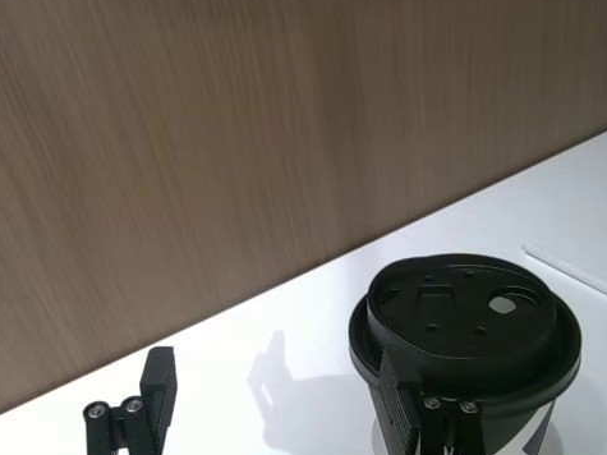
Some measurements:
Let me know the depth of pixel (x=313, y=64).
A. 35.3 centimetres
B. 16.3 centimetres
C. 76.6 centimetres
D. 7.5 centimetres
A
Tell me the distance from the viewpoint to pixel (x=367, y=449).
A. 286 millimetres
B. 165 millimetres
A
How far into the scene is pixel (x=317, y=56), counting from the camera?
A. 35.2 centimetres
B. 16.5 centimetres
A
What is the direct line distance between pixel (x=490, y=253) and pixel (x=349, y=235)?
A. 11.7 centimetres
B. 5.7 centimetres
A
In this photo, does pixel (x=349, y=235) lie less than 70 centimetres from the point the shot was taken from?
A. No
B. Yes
B
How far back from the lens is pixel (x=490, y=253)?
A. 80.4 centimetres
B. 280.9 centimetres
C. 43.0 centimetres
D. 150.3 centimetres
C
